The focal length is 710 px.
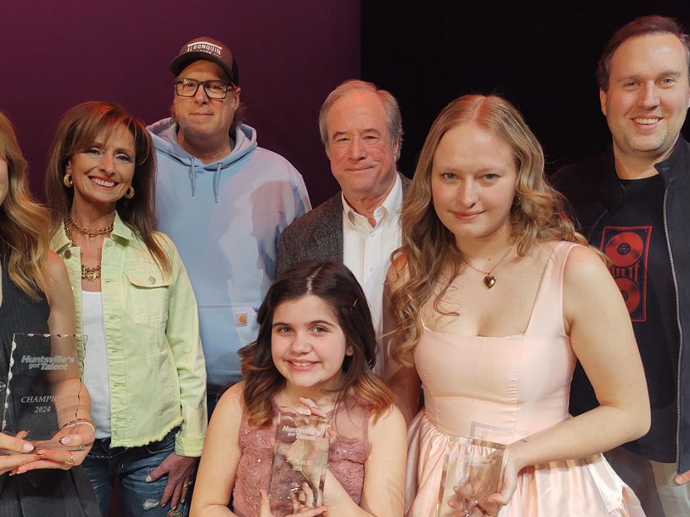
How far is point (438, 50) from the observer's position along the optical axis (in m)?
5.51

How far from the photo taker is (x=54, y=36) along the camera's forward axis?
12.9 feet

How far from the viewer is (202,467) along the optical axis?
176 cm

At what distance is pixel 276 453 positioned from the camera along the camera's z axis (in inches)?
57.4

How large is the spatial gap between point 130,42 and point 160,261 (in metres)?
2.60

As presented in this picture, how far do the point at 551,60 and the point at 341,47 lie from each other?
1.56m

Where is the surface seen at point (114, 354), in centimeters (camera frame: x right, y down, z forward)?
(-64, 27, 193)

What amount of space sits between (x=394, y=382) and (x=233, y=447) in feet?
1.59

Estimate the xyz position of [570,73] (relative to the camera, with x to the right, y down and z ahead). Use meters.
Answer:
(1.50, -1.22, 4.90)

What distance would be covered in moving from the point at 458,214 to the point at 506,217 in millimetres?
153

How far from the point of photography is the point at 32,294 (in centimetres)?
155

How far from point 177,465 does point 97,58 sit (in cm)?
286

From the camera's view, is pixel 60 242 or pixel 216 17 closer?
pixel 60 242

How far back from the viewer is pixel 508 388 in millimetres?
1655

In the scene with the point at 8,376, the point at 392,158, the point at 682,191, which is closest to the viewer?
the point at 8,376

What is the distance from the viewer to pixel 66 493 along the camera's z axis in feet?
5.19

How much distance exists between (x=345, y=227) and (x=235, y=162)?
1.56 feet

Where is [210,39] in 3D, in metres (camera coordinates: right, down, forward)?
(-0.47, -0.76, 2.51)

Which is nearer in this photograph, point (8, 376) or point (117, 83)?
point (8, 376)

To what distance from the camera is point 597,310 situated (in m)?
1.60

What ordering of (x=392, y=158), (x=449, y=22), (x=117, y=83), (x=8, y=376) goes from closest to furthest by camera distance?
1. (x=8, y=376)
2. (x=392, y=158)
3. (x=117, y=83)
4. (x=449, y=22)

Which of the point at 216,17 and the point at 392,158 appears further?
the point at 216,17

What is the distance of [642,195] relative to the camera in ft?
6.86
